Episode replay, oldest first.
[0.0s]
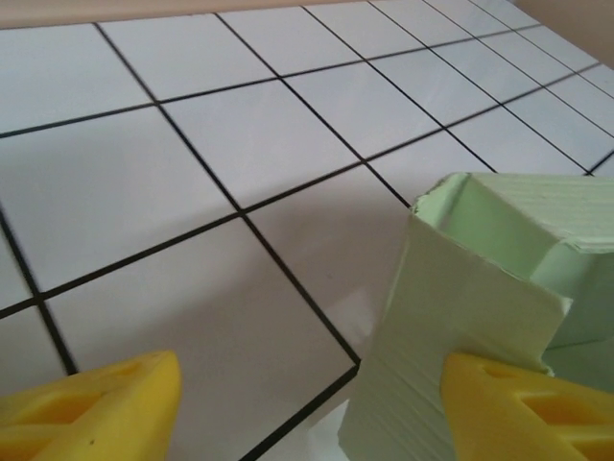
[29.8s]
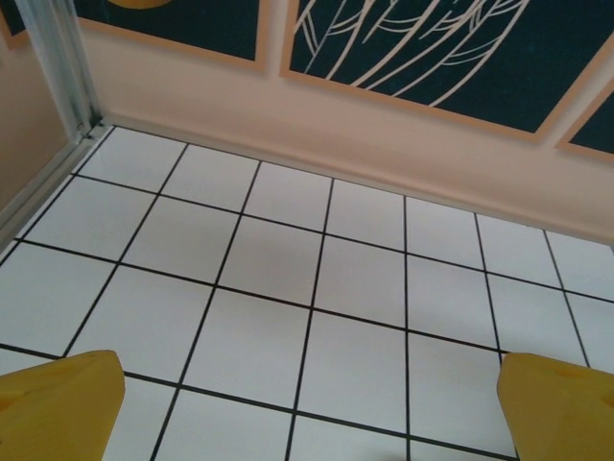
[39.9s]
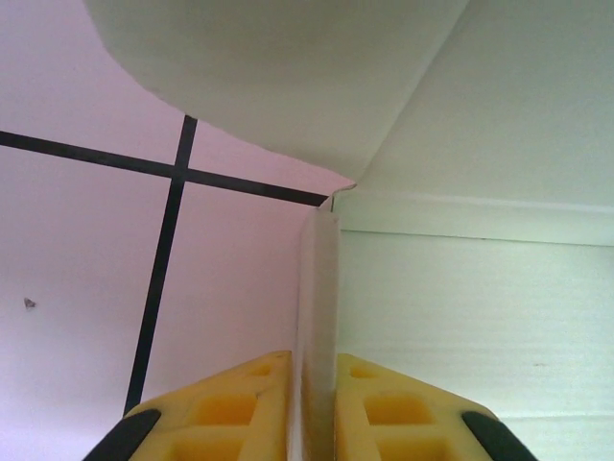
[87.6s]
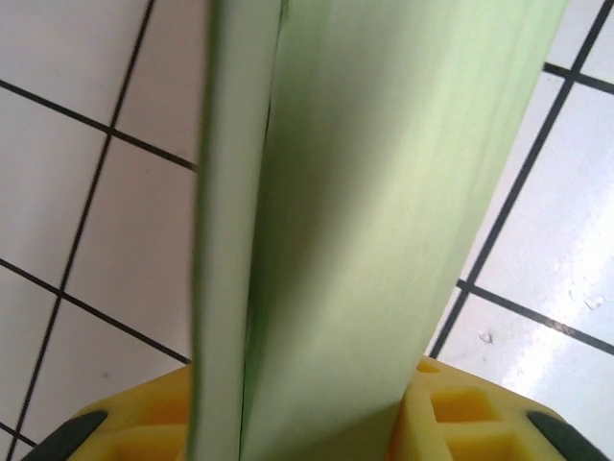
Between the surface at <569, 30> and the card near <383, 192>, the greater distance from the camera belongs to the surface at <569, 30>.
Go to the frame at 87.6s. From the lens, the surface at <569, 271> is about 16.4 centimetres away.
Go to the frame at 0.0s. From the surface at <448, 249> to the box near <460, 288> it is 1.0 centimetres.
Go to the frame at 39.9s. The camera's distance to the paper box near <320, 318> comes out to 7.6 centimetres.
